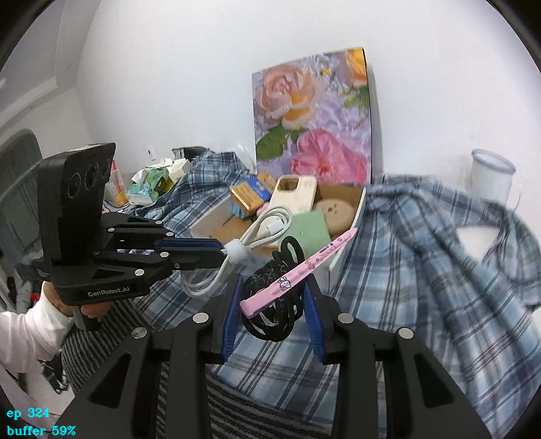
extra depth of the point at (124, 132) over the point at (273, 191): 702 millimeters
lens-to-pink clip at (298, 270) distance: 110 millimeters
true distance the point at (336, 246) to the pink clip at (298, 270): 50 millimeters
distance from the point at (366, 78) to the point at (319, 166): 217 millimeters
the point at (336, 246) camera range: 145 millimeters
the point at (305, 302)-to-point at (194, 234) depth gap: 223 millimeters
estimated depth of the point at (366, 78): 290 millimeters
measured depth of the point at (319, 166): 423 millimeters
